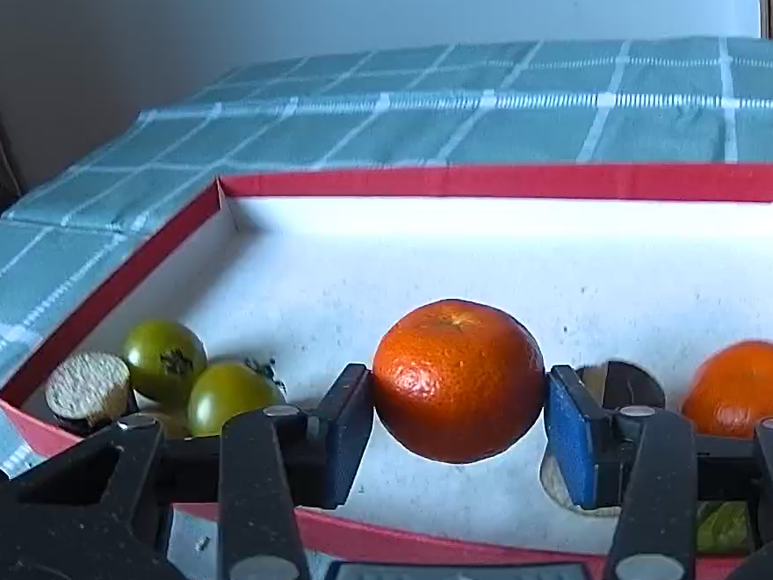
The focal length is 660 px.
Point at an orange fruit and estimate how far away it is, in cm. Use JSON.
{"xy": [457, 368], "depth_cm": 11.8}
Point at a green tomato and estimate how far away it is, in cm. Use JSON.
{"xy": [164, 352], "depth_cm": 22.6}
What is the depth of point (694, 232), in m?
0.285
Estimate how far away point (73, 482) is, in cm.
7.2
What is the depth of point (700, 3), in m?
0.789
